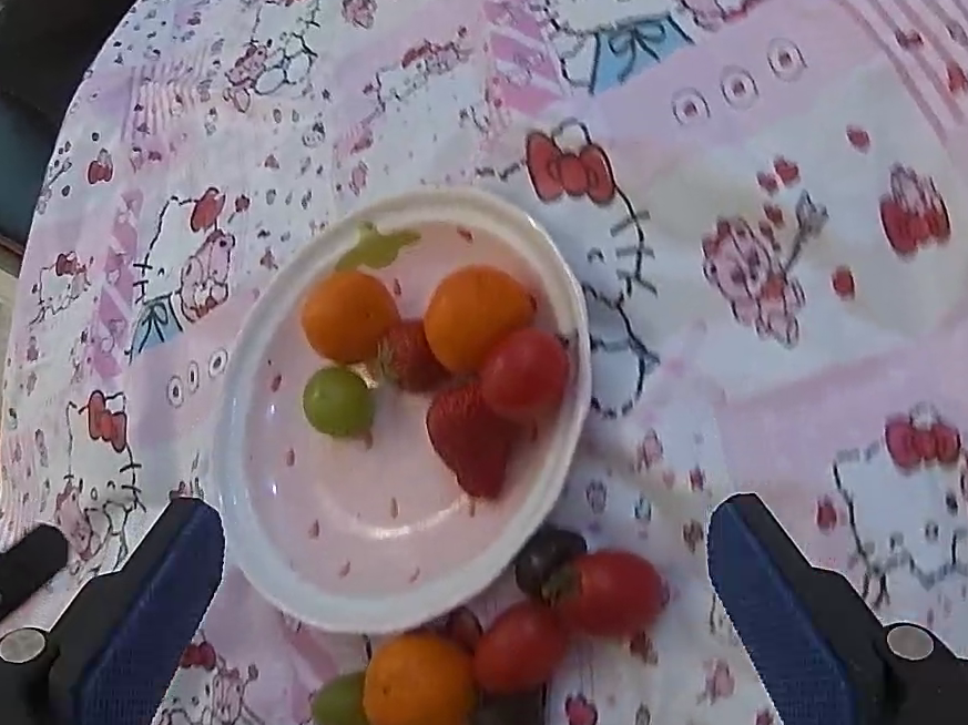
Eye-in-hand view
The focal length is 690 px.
Q: After turning the image 90 degrees counterclockwise, is the green fruit @ (336,400) below or above the red tomato @ (523,371)?
A: below
Q: Knock the green fruit @ (336,400) into the red tomato @ (523,371): which way does the red tomato @ (523,371) go on camera, right or left?
A: right
